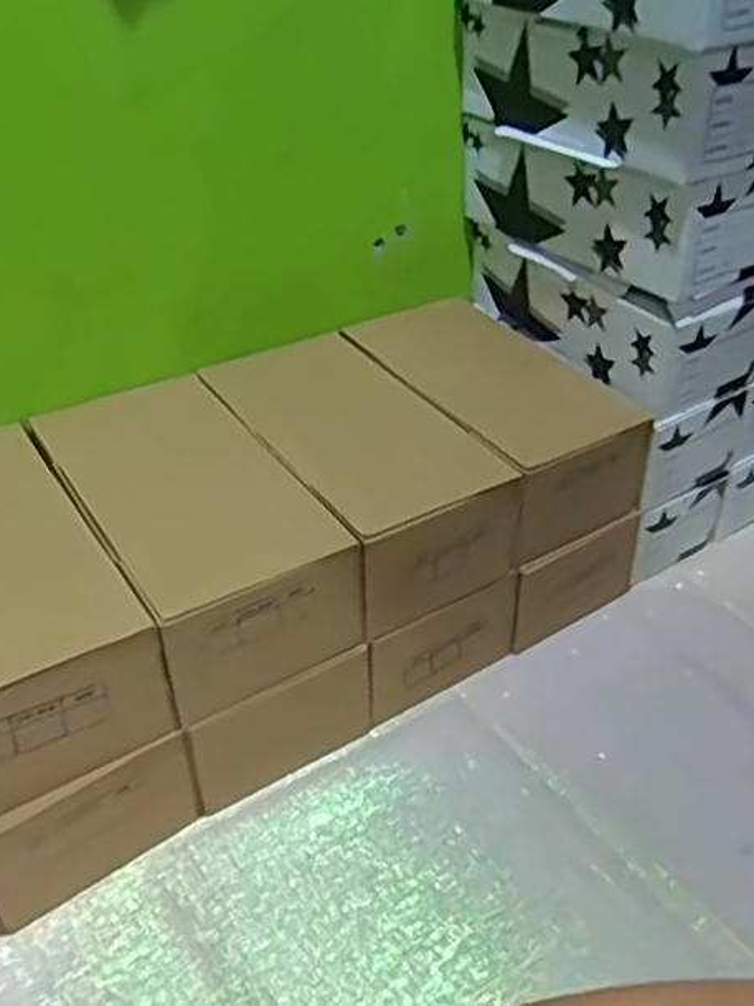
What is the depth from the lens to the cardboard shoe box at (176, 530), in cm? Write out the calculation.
Edges: (142, 387), (290, 678)
Actual size parallel to the image plane: about 24.6 cm
Size in the image = sqrt((290 - 142)^2 + (678 - 387)^2) = 326 px
Focal length: about 940 px
Distance from the camera = focal length * actual size / size in the image = 940 * 24.6 / 326 = 70.9 cm
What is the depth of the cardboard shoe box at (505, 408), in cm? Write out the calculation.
Edges: (434, 302), (602, 526)
Actual size parallel to the image plane: about 24.9 cm
Size in the image = sqrt((602 - 434)^2 + (526 - 302)^2) = 280 px
Distance from the camera = focal length * actual size / size in the image = 940 * 24.9 / 280 = 83.6 cm
